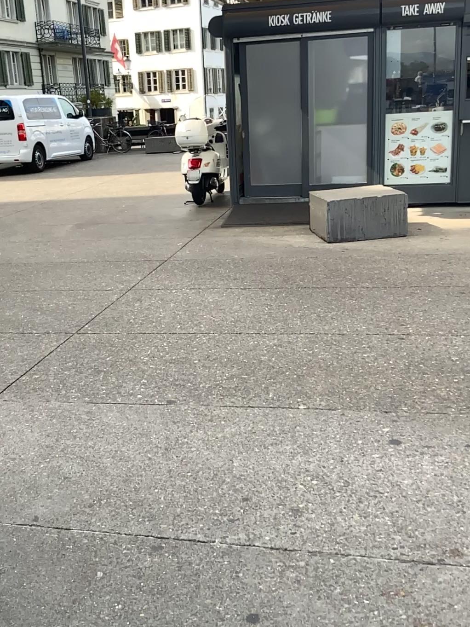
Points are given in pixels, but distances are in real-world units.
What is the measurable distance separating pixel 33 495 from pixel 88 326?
7.06 feet

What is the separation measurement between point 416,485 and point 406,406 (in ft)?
2.35

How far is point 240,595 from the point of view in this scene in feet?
7.19

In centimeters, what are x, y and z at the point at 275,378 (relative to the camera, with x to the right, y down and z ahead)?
(21, 34, 383)

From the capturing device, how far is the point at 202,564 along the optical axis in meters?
2.34

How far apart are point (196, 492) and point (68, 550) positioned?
1.77ft

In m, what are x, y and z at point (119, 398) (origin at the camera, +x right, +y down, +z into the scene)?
(-0.58, 0.43, 3.67)

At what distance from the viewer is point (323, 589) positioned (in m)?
2.21

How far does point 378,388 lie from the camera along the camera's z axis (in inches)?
143

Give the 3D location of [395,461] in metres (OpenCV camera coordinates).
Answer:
(0.63, 0.58, 2.92)

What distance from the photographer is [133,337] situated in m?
4.58

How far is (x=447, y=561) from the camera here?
2311 mm

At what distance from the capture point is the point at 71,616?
83.6 inches

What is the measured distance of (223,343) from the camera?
437cm

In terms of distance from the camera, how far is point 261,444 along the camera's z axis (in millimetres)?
3130
